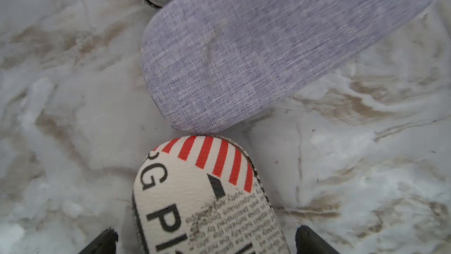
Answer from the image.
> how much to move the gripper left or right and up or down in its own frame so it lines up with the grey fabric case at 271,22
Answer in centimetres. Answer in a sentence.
To center the grey fabric case at 271,22 on the tool axis, the gripper moves 2.9cm to the right and 9.1cm up.
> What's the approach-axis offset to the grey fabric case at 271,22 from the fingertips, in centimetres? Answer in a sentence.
Only counting the approach direction, the grey fabric case at 271,22 is forward of the fingertip plane by 3.1cm.
